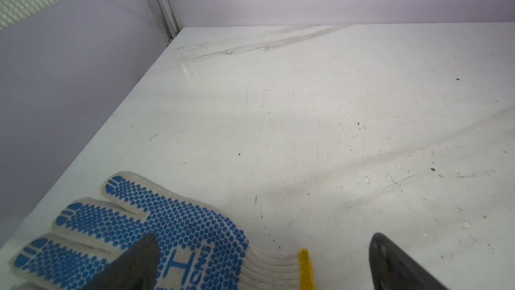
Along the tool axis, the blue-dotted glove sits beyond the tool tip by 0.9 in.
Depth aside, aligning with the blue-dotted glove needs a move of 1.3 in left and 2.3 in down.
